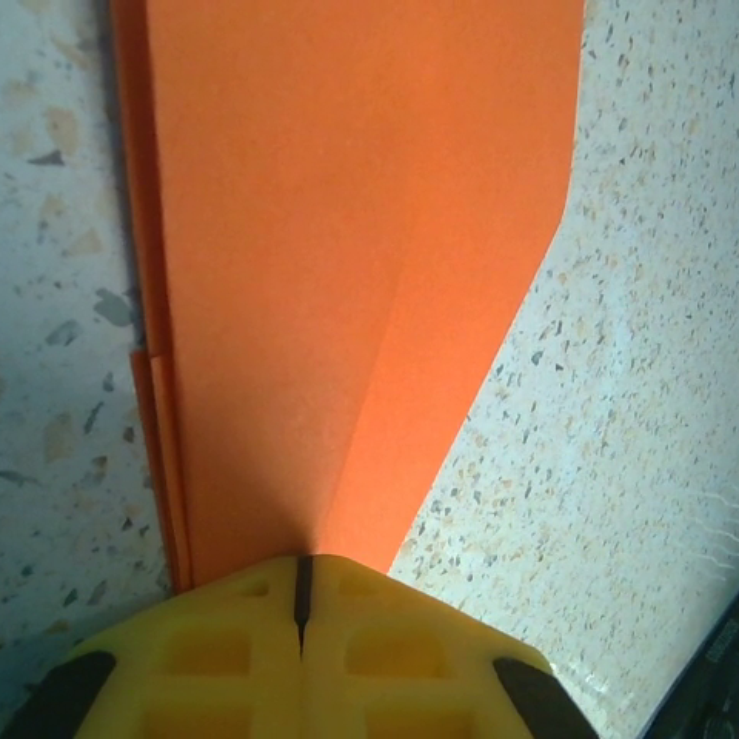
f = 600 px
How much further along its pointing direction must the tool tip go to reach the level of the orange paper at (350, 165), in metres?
0.017 m
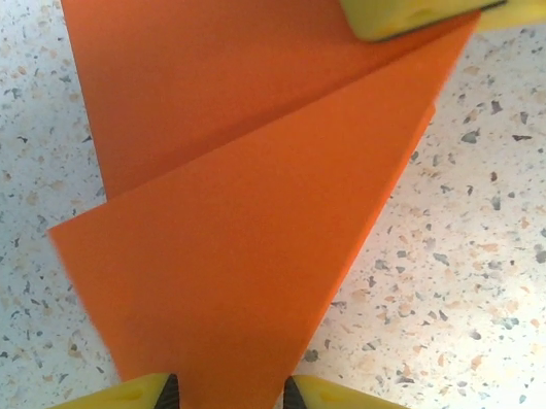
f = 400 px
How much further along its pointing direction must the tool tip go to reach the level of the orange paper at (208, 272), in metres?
0.028 m
